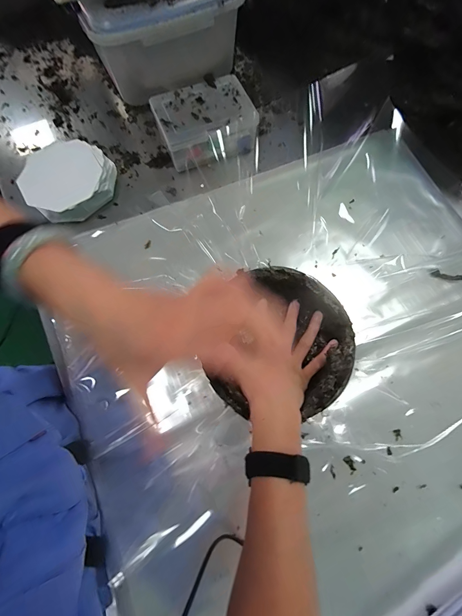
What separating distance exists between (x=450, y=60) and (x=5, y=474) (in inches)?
32.49

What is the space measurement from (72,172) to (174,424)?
470 mm

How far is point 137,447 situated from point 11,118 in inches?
29.03

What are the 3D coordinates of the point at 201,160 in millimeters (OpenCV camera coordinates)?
(-57, -291, 588)

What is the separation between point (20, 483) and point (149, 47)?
690 millimetres

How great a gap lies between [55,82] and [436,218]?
85.5 cm

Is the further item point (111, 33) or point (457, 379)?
point (111, 33)

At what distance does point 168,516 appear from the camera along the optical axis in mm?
430

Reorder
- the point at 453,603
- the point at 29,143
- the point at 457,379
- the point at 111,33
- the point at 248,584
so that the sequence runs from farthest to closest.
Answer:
the point at 29,143, the point at 111,33, the point at 457,379, the point at 453,603, the point at 248,584

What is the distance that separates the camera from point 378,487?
16.29 inches

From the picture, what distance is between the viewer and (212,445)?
1.524 ft

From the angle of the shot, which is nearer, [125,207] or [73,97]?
[125,207]

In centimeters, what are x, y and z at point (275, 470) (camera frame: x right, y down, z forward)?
(4.1, 15.1, 28.0)

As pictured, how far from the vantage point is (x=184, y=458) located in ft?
1.506

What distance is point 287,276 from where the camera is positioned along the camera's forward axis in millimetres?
413

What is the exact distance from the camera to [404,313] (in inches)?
20.09

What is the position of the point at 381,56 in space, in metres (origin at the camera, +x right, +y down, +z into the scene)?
(0.306, -0.511, 0.602)

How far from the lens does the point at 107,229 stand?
56.2 centimetres

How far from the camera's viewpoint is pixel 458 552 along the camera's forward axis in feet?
1.355

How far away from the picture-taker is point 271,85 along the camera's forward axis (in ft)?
2.243

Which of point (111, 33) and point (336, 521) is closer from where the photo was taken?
point (336, 521)

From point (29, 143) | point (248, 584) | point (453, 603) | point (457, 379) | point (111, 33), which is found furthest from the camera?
point (29, 143)
